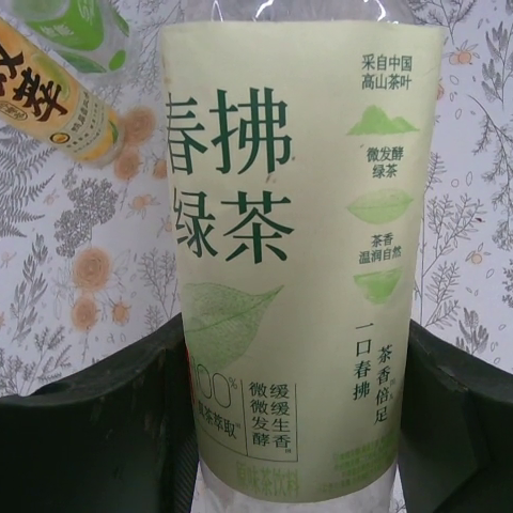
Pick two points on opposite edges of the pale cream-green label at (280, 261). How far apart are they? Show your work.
Physical size ≈ 5.0 cm
Edge pixels: (177, 262), (414, 261)
Size in the image = √((414 − 177)² + (262 − 261)²) = 237 px
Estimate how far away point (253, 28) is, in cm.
6.5
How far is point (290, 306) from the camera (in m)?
0.08
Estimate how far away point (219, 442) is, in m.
0.10
